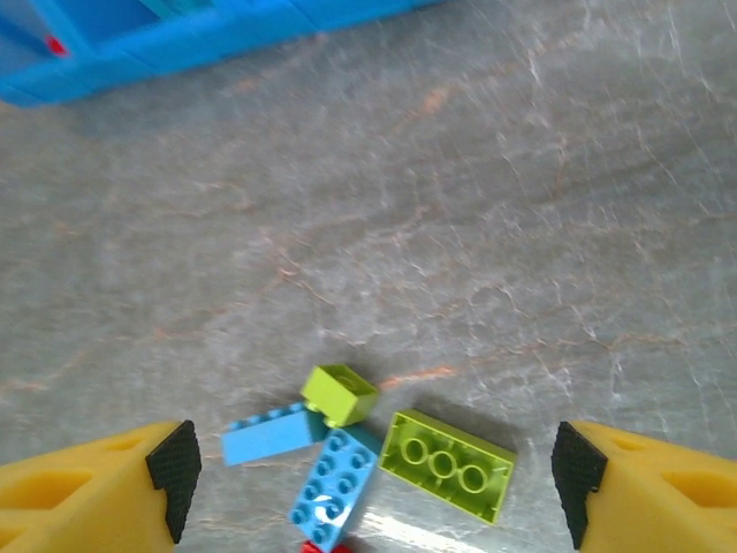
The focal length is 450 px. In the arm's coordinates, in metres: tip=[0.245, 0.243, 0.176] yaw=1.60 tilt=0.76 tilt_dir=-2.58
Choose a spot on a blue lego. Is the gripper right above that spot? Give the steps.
Blue lego: pixel (324, 509)
Where the gripper would land: (509, 389)
Error right in the image ≈ -0.099 m
Error up in the image ≈ -0.066 m
Image right, in the arm's axes = (cos(yaw), sin(yaw)) = (cos(1.60), sin(1.60)) = (-0.029, 1.000)
Image up, in the arm's axes = (-sin(yaw), cos(yaw)) = (-1.000, -0.029)
Move = error right * image right + error up * image up = -0.099 * (-0.029, 1.000) + (-0.066) * (-1.000, -0.029) = (0.069, -0.097) m
New position = tip + move = (0.245, 0.243) + (0.069, -0.097) = (0.314, 0.146) m
Distance to move = sqrt(0.069^2 + (-0.097)^2) = 0.119 m
Lined up (within 0.02 m)? 0.119 >= 0.02, so no
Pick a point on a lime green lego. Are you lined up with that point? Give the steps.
Lime green lego: pixel (446, 461)
Where the gripper would land: (509, 389)
Error right in the image ≈ -0.031 m
Error up in the image ≈ -0.036 m
Image right, in the arm's axes = (cos(yaw), sin(yaw)) = (cos(1.60), sin(1.60)) = (-0.029, 1.000)
Image up, in the arm's axes = (-sin(yaw), cos(yaw)) = (-1.000, -0.029)
Move = error right * image right + error up * image up = -0.031 * (-0.029, 1.000) + (-0.036) * (-1.000, -0.029) = (0.037, -0.030) m
New position = tip + move = (0.245, 0.243) + (0.037, -0.030) = (0.282, 0.213) m
Distance to move = sqrt(0.037^2 + (-0.030)^2) = 0.048 m
Lined up (within 0.02 m)? 0.048 >= 0.02, so no
